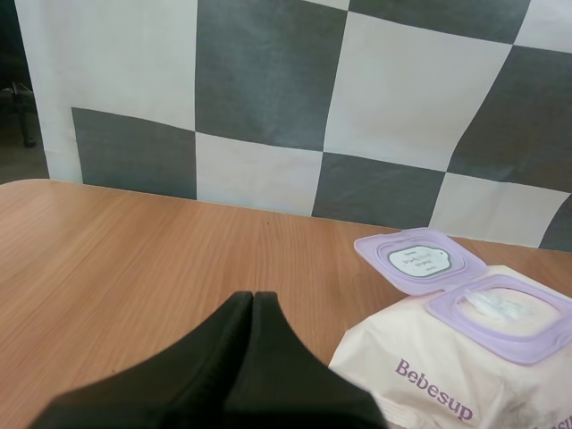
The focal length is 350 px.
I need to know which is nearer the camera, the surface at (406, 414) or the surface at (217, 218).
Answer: The surface at (406, 414).
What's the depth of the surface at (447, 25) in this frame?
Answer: About 12.5 inches.
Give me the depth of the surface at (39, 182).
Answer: About 17.5 inches.
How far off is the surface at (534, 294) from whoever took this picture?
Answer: About 9.9 inches.
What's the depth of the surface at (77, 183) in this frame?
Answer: About 18.2 inches.
